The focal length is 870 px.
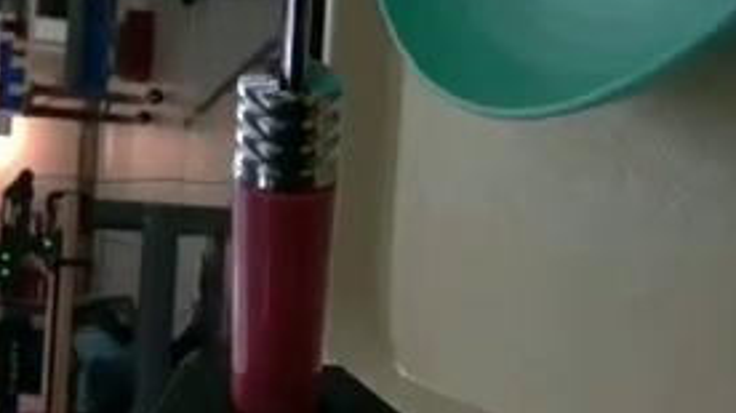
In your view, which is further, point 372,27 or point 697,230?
point 372,27

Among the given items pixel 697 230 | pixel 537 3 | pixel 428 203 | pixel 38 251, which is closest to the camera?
pixel 697 230

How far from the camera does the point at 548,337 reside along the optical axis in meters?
0.246

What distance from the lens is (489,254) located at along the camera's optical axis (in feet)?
0.909

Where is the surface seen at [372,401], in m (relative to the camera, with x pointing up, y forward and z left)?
(-0.022, 0.096, 0.000)

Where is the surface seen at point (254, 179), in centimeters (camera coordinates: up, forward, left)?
(0.3, 8.2, 1.1)

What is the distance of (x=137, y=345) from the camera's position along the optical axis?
2.629 metres

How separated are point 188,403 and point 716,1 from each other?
6.01 inches

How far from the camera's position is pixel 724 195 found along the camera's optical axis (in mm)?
195

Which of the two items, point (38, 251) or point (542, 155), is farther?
point (38, 251)

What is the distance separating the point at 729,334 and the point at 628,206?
0.042 m

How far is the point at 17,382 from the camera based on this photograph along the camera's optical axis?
270.9cm

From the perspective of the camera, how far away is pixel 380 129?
1.183ft

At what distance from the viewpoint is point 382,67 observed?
36.1 centimetres

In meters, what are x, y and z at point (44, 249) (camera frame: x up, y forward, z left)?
(-0.134, 2.641, 1.037)

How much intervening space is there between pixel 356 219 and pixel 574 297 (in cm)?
14.2

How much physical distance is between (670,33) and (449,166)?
112mm

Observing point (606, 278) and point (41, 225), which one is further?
point (41, 225)

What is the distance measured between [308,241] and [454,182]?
0.219 meters

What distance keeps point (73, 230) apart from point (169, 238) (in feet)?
1.005

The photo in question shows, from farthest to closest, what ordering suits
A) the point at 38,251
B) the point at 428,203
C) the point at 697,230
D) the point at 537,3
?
the point at 38,251
the point at 428,203
the point at 537,3
the point at 697,230

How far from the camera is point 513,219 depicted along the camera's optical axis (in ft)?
0.873

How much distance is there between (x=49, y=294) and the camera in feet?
8.712
